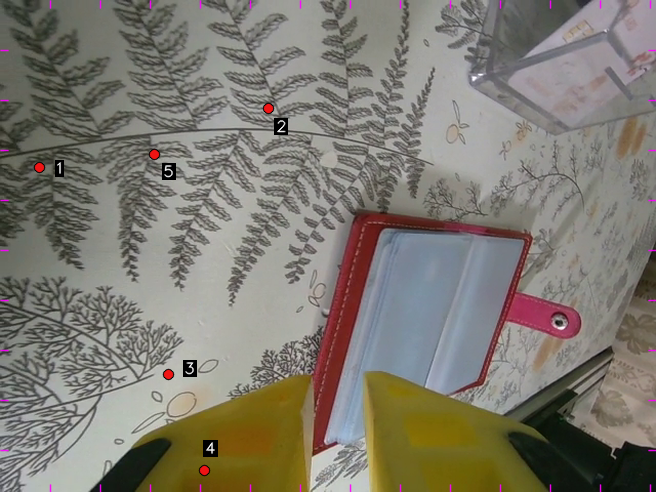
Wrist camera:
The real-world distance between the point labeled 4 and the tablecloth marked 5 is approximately 6.9 cm.
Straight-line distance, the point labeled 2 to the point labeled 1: 5.6 cm.
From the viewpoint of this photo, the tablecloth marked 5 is 9.4 cm away.
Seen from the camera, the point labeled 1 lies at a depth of 8.0 cm.
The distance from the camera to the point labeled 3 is 11.5 cm.
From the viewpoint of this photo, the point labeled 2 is 10.9 cm away.
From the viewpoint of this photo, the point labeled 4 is 5.8 cm away.
